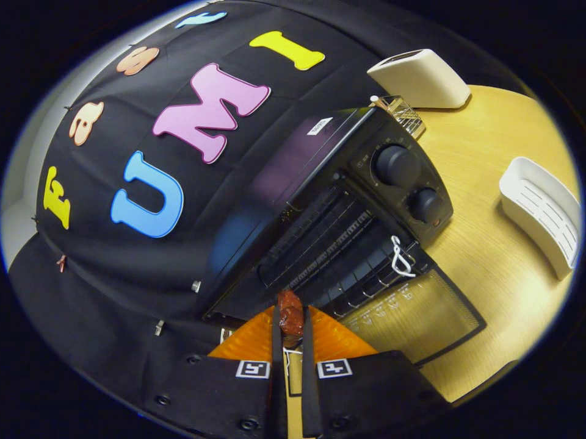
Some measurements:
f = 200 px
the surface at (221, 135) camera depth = 58.4 cm.
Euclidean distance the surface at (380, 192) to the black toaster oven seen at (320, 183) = 5.3 cm.
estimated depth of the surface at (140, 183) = 57.9 cm.
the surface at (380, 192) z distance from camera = 15.2 cm.
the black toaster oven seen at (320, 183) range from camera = 14.2 cm.
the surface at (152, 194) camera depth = 60.8 cm.
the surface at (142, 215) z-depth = 62.5 cm.
